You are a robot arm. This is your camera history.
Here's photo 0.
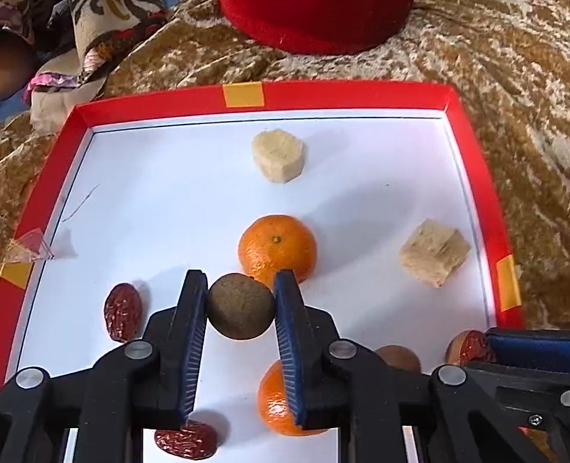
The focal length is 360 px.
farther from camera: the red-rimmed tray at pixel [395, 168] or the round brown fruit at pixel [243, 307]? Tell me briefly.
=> The red-rimmed tray is the more distant one.
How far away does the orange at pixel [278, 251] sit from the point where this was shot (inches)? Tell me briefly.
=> Close to 6.1 inches.
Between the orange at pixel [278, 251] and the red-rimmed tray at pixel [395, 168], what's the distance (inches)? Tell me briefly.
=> Approximately 3.7 inches.
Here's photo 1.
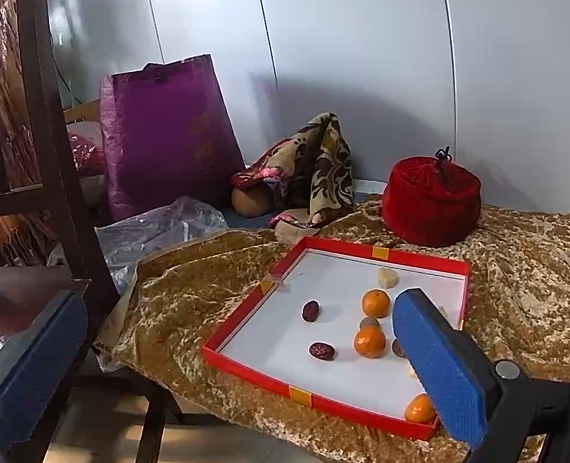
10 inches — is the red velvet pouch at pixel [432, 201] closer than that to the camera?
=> No.
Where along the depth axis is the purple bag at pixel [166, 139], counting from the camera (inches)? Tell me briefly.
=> Roughly 22.8 inches from the viewpoint.
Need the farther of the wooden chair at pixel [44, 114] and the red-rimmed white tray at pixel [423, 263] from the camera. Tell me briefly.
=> I think the red-rimmed white tray.
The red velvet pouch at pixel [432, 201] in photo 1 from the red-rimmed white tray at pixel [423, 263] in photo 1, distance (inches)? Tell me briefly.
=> Somewhere around 3.8 inches.
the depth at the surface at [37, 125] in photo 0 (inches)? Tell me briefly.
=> Roughly 9.1 inches from the viewpoint.
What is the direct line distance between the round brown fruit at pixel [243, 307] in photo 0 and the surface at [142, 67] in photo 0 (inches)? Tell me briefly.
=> Around 8.9 inches, point to point.
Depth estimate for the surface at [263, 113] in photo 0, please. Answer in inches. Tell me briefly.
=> The depth is 8.9 inches.
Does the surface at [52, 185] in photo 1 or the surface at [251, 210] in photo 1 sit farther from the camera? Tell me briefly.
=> The surface at [251, 210] in photo 1, by depth.
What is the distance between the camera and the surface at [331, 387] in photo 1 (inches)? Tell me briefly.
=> It's 14.2 inches away.
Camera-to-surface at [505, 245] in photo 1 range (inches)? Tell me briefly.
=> I'd say 20.1 inches.
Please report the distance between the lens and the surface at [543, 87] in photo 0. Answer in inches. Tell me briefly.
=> 8.8 inches or so.
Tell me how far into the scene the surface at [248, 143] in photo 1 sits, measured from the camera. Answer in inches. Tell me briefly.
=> Roughly 35.3 inches.
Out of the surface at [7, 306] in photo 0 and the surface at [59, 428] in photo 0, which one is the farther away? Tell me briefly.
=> That's the surface at [7, 306] in photo 0.
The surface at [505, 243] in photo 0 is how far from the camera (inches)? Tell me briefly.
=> About 6.0 inches from the camera.
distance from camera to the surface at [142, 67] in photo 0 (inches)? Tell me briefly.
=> That's 9.8 inches.
